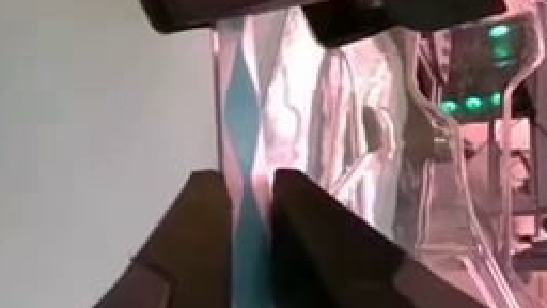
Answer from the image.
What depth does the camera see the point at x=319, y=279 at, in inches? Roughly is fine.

I'd say 3in.

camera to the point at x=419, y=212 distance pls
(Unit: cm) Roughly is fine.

The camera is 54cm from the point at x=419, y=212.

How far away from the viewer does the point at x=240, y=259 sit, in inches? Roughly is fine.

It's roughly 4in from the lens.

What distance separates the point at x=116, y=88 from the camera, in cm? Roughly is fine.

Its depth is about 27cm.

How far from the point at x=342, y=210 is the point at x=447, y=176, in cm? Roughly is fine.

roughly 48cm

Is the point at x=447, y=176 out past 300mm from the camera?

Yes

